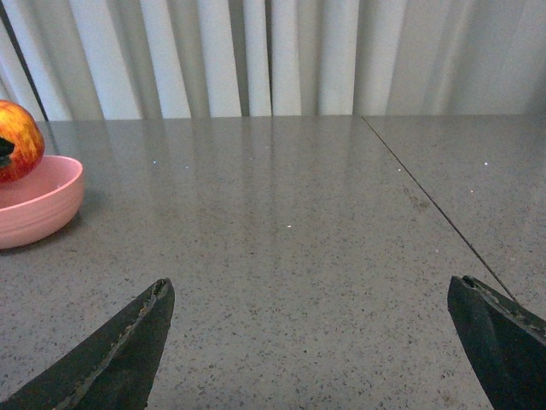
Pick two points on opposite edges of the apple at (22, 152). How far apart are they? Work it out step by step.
Actual span ≈ 6.9 cm
Opposite edges: (22, 107), (22, 177)
Apparent span = 177 − 107 = 70 px
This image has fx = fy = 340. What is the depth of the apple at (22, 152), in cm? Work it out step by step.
Depth = focal length × actual span / apparent span = 340 × 6.9 / 70 = 33.5 cm
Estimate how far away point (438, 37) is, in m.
0.67
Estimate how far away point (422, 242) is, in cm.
32.8
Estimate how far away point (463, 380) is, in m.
0.20
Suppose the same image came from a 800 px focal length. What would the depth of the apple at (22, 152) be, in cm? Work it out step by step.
Depth = focal length × actual span / apparent span = 800 × 6.9 / 70 = 78.9 cm
